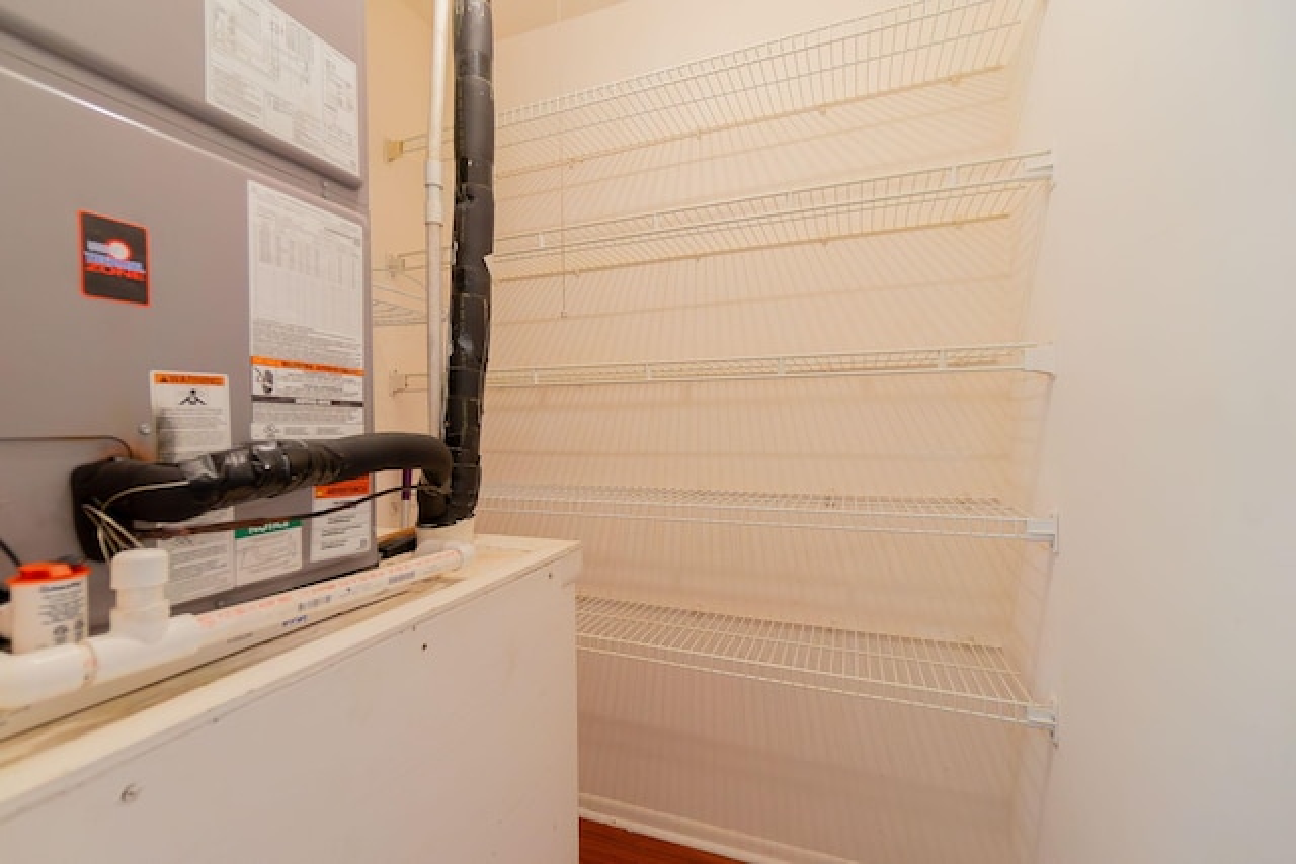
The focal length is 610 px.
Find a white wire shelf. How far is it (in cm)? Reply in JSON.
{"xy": [774, 508], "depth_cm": 119.1}
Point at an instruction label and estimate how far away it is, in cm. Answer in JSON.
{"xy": [304, 318], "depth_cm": 68.7}
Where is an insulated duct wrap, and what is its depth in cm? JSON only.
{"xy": [254, 478], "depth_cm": 56.2}
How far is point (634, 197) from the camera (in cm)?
152.2
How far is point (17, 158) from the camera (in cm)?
47.7
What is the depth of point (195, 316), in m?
0.59
